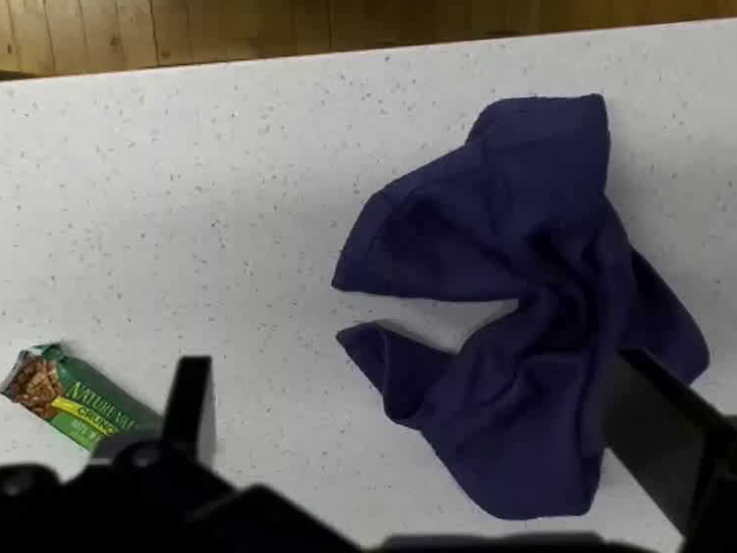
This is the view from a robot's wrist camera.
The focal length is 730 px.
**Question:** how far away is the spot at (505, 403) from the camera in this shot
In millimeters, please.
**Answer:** 448 mm

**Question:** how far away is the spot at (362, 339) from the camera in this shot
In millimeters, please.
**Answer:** 452 mm

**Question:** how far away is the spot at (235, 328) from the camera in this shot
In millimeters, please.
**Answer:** 445 mm

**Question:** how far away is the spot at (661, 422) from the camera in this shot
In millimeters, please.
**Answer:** 143 mm

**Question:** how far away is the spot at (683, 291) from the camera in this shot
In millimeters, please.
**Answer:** 476 mm

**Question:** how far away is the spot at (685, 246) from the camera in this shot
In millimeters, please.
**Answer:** 468 mm

